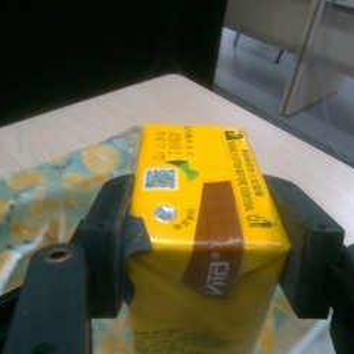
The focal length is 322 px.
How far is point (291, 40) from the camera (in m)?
1.621
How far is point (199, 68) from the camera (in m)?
1.373
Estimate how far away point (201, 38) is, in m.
1.270
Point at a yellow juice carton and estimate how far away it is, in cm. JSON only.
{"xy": [201, 221], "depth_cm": 7.9}
